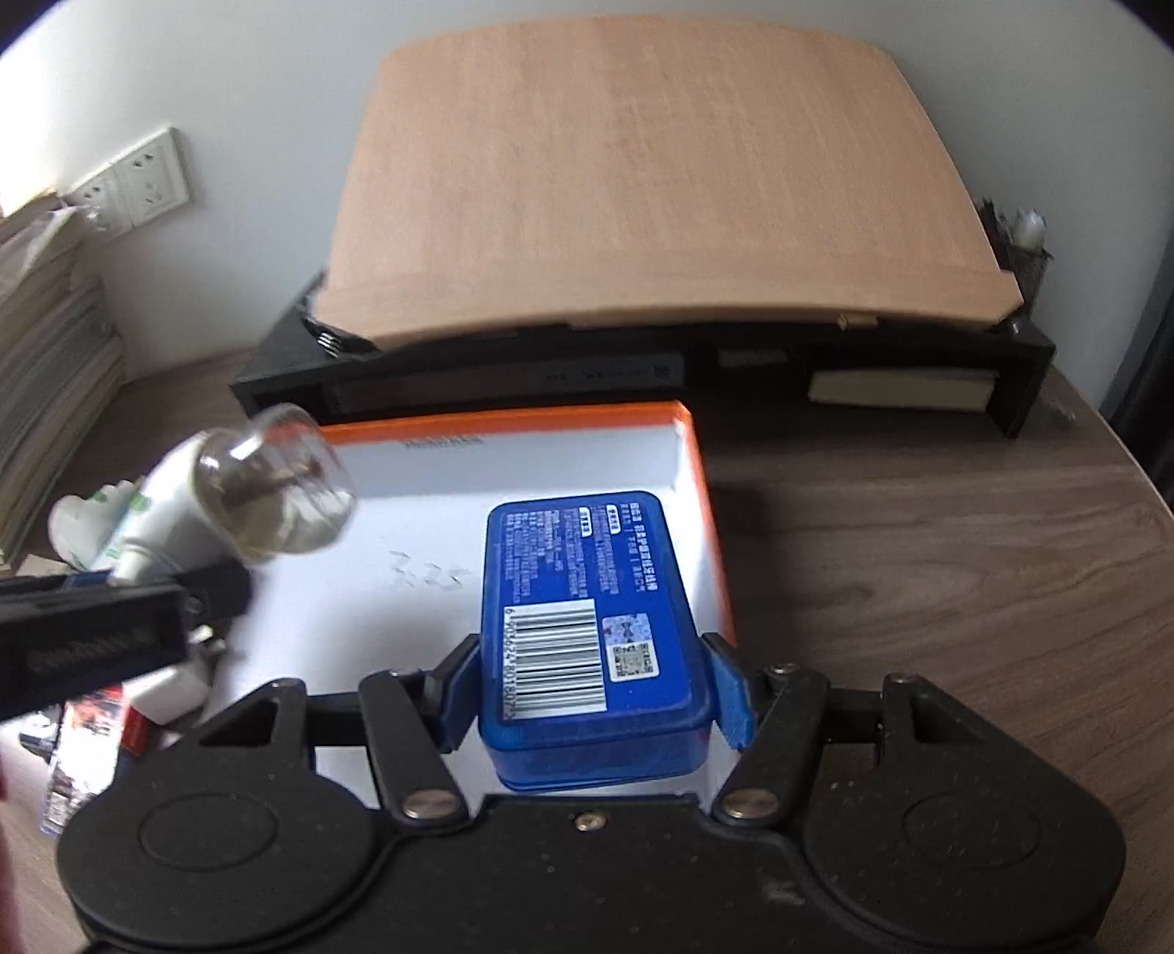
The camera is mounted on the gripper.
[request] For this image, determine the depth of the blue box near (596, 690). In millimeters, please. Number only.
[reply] 114
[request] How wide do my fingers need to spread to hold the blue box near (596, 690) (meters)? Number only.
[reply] 0.050
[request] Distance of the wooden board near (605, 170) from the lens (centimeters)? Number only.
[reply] 24.8
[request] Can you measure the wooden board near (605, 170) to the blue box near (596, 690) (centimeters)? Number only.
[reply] 25.7
